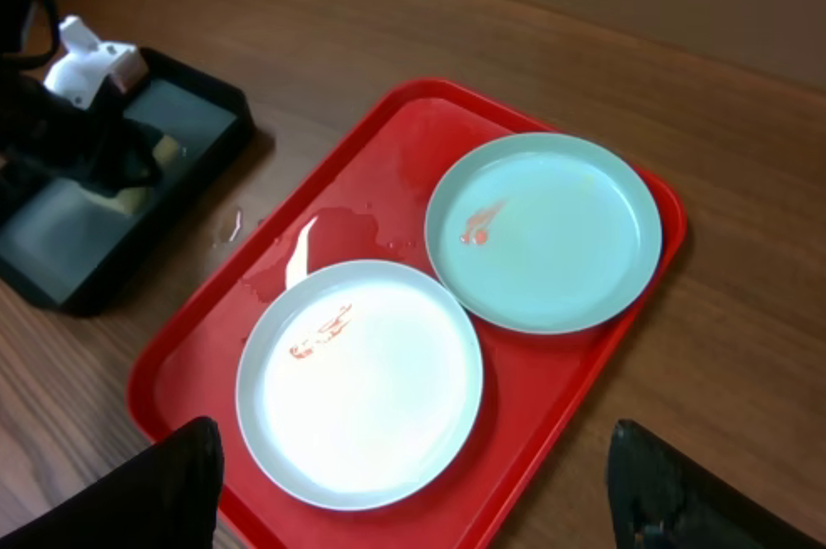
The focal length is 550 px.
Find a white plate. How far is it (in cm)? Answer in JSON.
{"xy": [361, 359], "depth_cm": 41.9}
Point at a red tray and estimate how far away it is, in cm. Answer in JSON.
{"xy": [364, 191], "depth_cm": 49.8}
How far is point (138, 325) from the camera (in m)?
0.471
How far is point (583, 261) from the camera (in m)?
0.431
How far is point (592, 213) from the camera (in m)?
0.450
